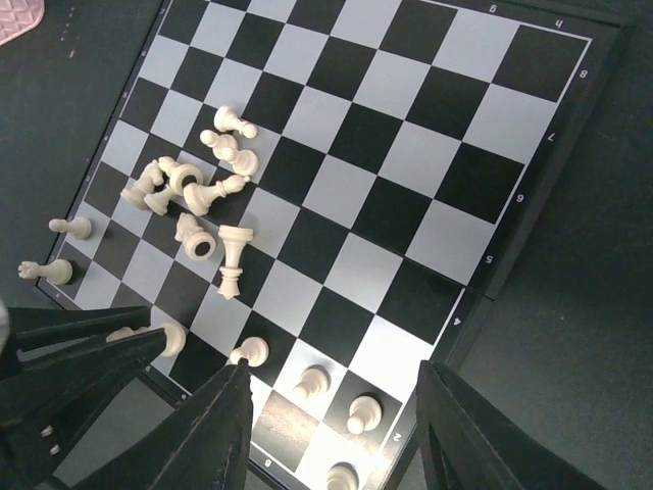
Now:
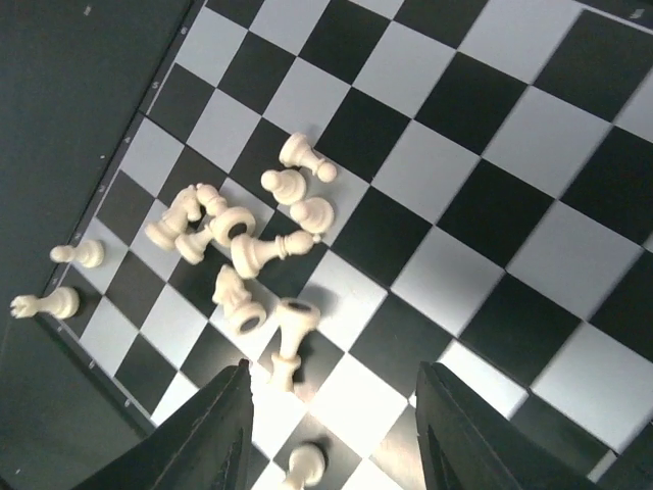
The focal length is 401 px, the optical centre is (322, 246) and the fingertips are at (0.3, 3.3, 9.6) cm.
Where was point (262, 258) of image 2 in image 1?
[208, 198]
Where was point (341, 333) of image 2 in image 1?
[271, 245]
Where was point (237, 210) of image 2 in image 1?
[186, 165]
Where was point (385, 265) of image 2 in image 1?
[297, 189]
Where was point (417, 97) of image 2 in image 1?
[307, 71]
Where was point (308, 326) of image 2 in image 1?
[244, 239]
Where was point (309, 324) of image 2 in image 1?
[245, 237]
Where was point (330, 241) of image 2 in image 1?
[257, 180]
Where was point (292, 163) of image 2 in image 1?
[225, 128]
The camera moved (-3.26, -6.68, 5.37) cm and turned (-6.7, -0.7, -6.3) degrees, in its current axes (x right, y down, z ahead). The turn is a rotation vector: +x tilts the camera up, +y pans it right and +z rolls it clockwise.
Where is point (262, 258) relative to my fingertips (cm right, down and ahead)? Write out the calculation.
In image 1: (208, 198)
Lens distortion: small
Corrected for the turn = (208, 198) rotated by (6.7, 0.7, 6.3) degrees = (219, 138)
Shift in y = 138 - 258 = -120 px
Pixels from centre = 138 - 246 = -108 px
Depth = (focal length * move down - pixels from centre * move ahead) / shift = (401 * (-6.68) - (-108) * 5.37) / (-120) = (-2678.68 - (-579.96)) / (-120) = -2098.72 / (-120) = 17.5 cm
Right of the camera = (x - centre x) * depth / focal length = (262 - 322) * 17.5 / 401 = -2.6 cm
Down from the camera = (y - centre y) * depth / focal length = (258 - 246) * 17.5 / 401 = 0.5 cm
From the fingertips = (right, down, depth) - fingertips = (-2.6, 0.5, 17.5) - (0.3, 3.3, 9.6) = (-2.9, -2.8, 7.9) cm
Would the fingertips close on that exact spot? no
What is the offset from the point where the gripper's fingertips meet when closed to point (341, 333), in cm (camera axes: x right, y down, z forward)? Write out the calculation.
In image 1: (271, 245)
Lens distortion: small
Corrected for the turn = (271, 245) rotated by (6.7, 0.7, 6.3) degrees = (279, 193)
Shift in y = 193 - 333 = -140 px
Pixels from centre = 193 - 246 = -53 px
Depth = (focal length * move down - pixels from centre * move ahead) / shift = (401 * (-6.68) - (-53) * 5.37) / (-140) = (-2678.68 - (-284.61)) / (-140) = -2394.07 / (-140) = 17.1 cm
Right of the camera = (x - centre x) * depth / focal length = (341 - 322) * 17.1 / 401 = 0.8 cm
Down from the camera = (y - centre y) * depth / focal length = (333 - 246) * 17.1 / 401 = 3.7 cm
From the fingertips = (right, down, depth) - fingertips = (0.8, 3.7, 17.1) - (0.3, 3.3, 9.6) = (0.5, 0.4, 7.5) cm
Would the fingertips close on that exact spot? no
